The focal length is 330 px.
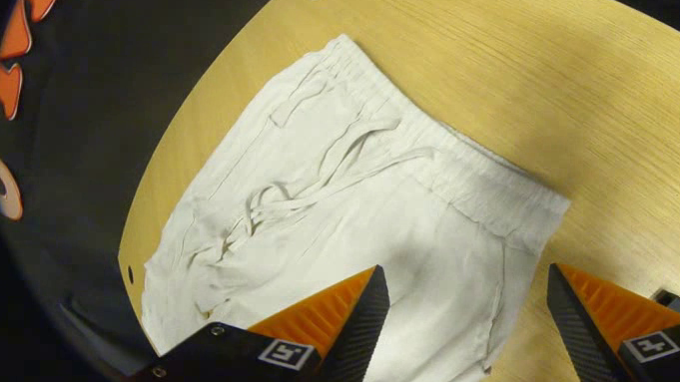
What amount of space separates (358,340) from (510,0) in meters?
0.30

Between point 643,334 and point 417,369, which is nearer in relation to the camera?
point 643,334

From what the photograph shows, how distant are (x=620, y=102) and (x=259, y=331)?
24.5 cm

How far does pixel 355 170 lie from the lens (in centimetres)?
23.4

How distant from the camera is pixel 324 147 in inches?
10.25

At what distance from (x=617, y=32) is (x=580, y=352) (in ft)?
0.81

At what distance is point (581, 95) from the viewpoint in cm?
15.6

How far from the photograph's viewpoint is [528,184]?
6.14 inches

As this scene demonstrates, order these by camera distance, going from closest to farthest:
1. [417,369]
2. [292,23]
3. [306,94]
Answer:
[417,369] → [306,94] → [292,23]

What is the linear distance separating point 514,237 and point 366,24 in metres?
0.28

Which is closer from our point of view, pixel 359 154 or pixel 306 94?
pixel 359 154

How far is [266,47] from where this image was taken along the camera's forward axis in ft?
1.31

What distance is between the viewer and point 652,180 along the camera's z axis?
12.0cm

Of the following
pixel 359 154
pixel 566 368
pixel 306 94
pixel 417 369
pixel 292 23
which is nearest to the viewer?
pixel 566 368

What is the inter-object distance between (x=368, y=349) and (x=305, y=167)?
181mm

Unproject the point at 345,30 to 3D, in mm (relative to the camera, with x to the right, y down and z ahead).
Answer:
(-5, -192, 307)

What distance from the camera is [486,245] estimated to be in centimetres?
16.5

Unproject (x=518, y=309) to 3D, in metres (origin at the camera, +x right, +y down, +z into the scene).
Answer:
(0.094, 0.084, 0.154)

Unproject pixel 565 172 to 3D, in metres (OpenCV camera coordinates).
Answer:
(0.134, -0.009, 0.157)

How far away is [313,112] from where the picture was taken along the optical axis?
0.915ft

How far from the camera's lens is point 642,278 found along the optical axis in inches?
4.55

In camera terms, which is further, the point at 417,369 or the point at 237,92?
the point at 237,92

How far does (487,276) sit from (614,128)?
0.13m
